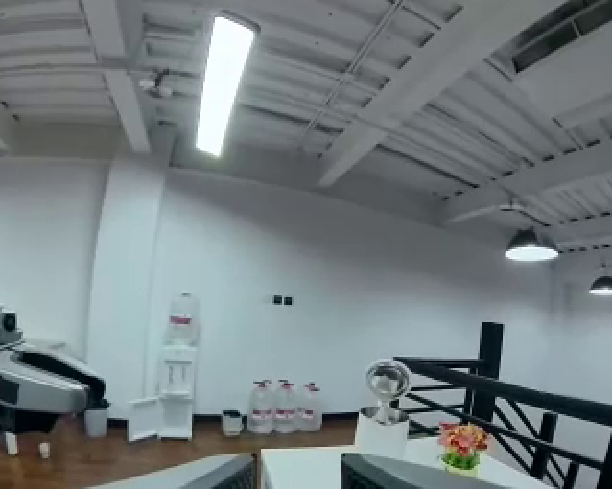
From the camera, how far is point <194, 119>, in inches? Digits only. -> 113.6
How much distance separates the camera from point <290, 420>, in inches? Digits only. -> 103.8
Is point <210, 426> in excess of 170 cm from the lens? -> Yes
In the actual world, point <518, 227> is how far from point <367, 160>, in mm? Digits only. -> 3307
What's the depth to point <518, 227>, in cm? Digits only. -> 463.3
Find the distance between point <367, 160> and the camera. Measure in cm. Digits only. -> 346.7
